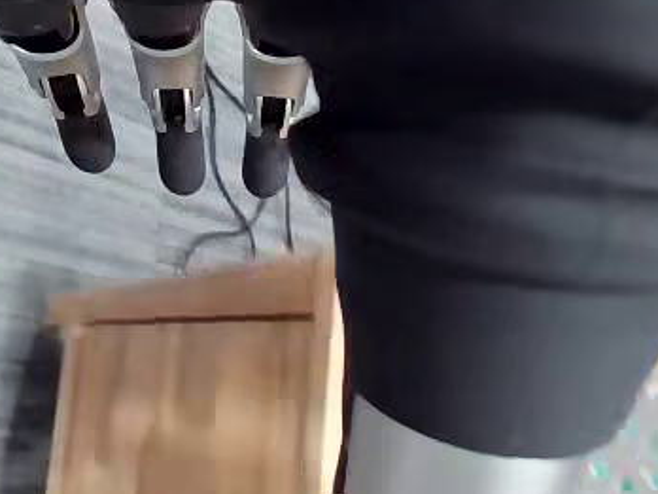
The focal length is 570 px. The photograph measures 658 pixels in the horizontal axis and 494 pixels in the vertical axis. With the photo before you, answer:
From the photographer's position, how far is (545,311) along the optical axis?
0.065 m

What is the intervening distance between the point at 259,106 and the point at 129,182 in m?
0.530

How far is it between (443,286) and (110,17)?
677 millimetres

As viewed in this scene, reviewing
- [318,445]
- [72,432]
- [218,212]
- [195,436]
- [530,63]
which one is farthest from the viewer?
[218,212]

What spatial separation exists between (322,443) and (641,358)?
218 mm

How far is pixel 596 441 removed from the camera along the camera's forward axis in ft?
0.252

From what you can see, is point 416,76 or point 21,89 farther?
point 21,89

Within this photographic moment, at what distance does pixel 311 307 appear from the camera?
0.295m

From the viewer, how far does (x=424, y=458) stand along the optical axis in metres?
0.075

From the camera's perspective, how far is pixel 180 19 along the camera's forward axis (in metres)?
0.121

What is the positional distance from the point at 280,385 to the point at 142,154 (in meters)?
0.431

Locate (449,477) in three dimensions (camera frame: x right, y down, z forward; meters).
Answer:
(0.015, 0.030, 0.074)

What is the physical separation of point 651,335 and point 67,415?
502mm

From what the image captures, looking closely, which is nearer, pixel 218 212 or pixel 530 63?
pixel 530 63

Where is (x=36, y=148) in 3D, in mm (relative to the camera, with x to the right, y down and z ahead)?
(-301, -101, 568)

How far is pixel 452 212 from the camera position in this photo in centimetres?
6.1

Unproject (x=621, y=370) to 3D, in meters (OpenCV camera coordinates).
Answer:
(0.036, 0.015, 0.072)

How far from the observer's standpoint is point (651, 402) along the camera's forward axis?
0.192 meters

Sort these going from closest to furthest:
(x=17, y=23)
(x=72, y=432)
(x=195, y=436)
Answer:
(x=17, y=23), (x=195, y=436), (x=72, y=432)

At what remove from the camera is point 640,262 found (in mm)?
63

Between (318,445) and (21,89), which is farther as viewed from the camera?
(21,89)

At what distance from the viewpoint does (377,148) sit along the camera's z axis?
6.3cm

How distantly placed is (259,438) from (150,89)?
215 millimetres
